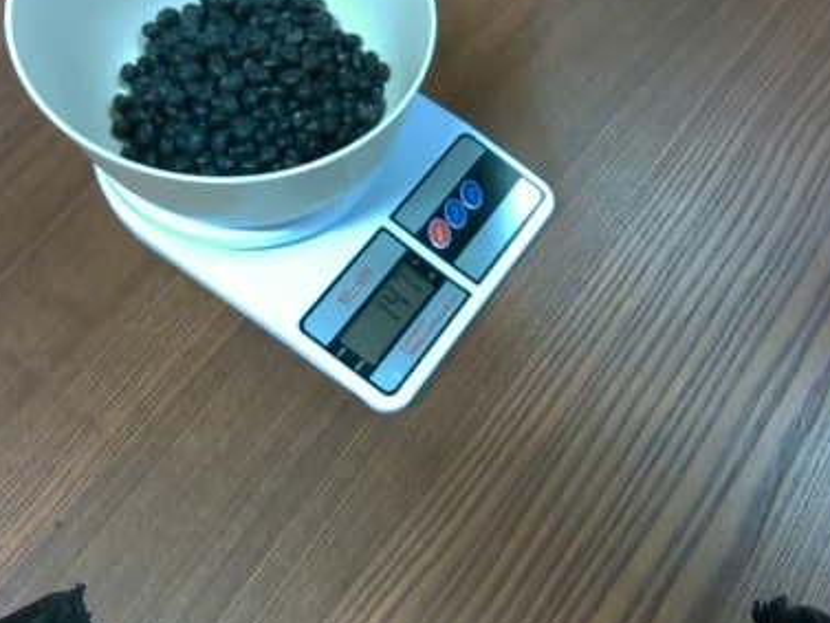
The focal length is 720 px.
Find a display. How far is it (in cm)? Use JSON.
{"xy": [408, 289], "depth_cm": 34.4}
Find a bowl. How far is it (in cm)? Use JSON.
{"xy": [75, 38], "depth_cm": 30.5}
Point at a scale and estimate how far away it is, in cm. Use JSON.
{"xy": [364, 282], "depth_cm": 33.9}
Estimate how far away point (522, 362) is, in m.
0.359
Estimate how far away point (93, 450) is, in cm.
32.1
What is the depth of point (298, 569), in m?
0.316
